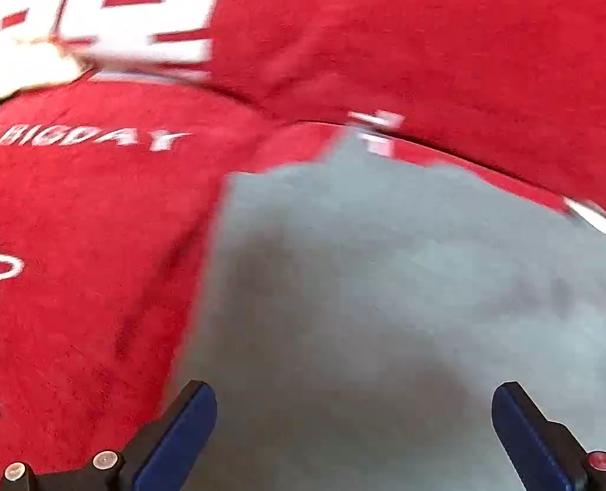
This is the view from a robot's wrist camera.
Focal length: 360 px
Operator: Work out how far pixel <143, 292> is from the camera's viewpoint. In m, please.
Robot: 0.211 meters
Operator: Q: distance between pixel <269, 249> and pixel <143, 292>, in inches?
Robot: 3.4 inches
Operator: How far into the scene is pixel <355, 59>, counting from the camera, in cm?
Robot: 27.8 centimeters
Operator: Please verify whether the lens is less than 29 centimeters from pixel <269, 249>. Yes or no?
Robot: yes
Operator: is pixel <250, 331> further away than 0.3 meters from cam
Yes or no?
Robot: no
